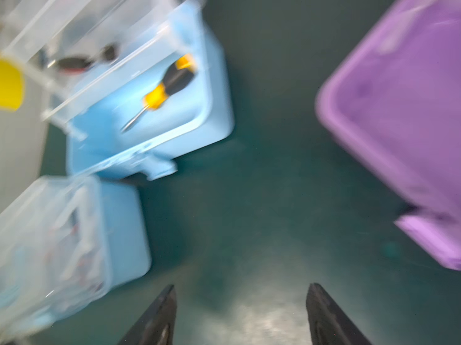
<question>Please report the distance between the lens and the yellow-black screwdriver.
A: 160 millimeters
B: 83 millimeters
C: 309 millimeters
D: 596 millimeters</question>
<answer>C</answer>
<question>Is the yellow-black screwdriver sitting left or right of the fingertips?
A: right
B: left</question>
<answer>B</answer>
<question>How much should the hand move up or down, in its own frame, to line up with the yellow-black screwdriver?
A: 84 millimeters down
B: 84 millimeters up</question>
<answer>B</answer>
